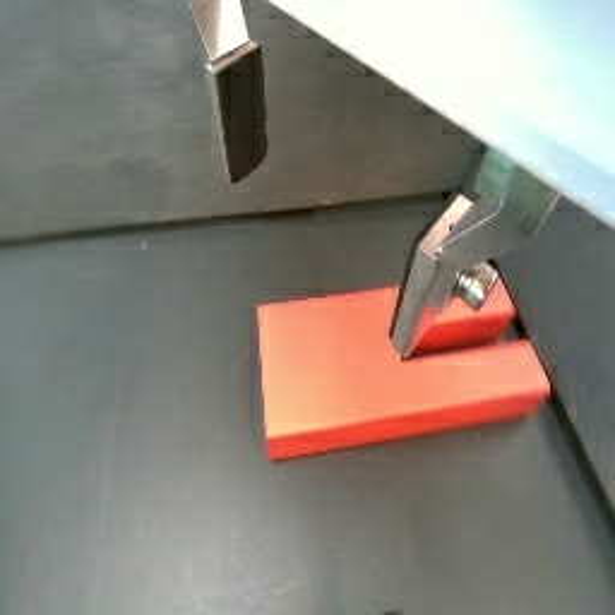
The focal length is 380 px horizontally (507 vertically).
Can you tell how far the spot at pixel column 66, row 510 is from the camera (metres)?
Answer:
Close to 0.188 metres.
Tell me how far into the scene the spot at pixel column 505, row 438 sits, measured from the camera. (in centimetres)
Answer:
20.9 centimetres, roughly.
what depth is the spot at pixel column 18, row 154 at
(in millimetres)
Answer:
About 260 millimetres from the camera.
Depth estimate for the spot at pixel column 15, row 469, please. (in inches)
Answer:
7.8 inches from the camera.
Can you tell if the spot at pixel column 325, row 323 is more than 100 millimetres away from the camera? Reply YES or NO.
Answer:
YES.
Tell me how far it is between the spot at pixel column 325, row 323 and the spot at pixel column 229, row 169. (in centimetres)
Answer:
I get 8.9 centimetres.
